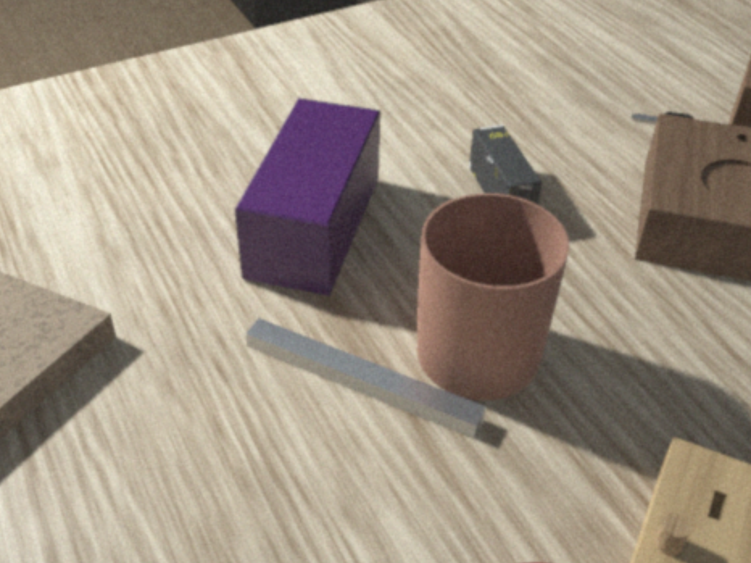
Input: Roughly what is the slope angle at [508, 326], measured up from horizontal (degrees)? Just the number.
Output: 89
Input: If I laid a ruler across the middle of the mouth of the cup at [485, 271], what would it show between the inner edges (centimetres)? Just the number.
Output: 6
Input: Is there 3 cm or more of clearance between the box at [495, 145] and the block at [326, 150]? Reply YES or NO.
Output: YES
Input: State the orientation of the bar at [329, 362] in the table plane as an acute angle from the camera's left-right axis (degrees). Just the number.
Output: 27
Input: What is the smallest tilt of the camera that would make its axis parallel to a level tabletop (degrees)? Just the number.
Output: 43
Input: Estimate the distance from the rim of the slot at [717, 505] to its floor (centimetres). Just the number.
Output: 1
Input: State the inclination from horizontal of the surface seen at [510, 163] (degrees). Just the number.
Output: 0
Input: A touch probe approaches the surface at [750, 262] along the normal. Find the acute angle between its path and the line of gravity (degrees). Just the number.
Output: 90
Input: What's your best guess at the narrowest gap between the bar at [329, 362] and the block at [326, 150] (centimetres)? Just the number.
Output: 3
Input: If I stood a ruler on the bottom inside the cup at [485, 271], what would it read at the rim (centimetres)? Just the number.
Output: 7
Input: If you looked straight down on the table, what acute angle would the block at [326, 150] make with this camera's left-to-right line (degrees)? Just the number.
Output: 76
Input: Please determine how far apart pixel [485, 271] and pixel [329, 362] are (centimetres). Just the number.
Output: 9
